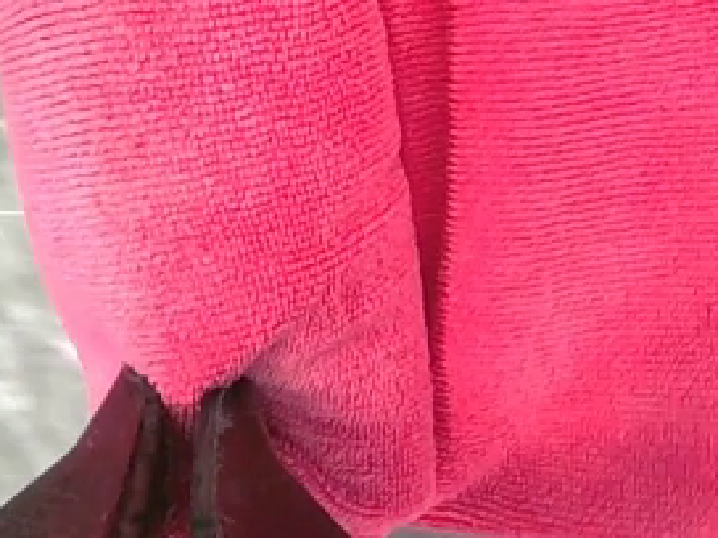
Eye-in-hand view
**Question:** Can you tell how far the spot at <460, 294> is from the camera? Reply in plain English.
**Answer:** About 15.3 centimetres from the camera.

**Question:** Say how far the spot at <457, 77> is from the spot at <584, 69>. Reply in plain English.
**Answer:** Roughly 1.7 centimetres.

**Question:** Okay, the spot at <457, 77> versus the spot at <236, 520>: which one's closer to the camera? Reply in plain English.
**Answer:** Going with the spot at <236, 520>.

**Question:** Give me the range from the camera to the spot at <674, 241>. Reply in plain English.
**Answer:** The camera is 14.6 centimetres from the spot at <674, 241>.

**Question:** dist the spot at <460, 294> to the spot at <674, 241>? Reply in plain English.
**Answer:** I'd say 3.0 centimetres.

**Question:** Give me the range from the camera to the spot at <574, 502>. Reply in plain English.
**Answer:** 15.7 centimetres from the camera.

**Question:** Let me know the depth of the spot at <447, 431>. Reply in plain English.
**Answer:** Close to 15.7 centimetres.

**Question:** The spot at <584, 69>: less than 10 centimetres from camera? Write 1 for yes and 0 for no.
**Answer:** 0

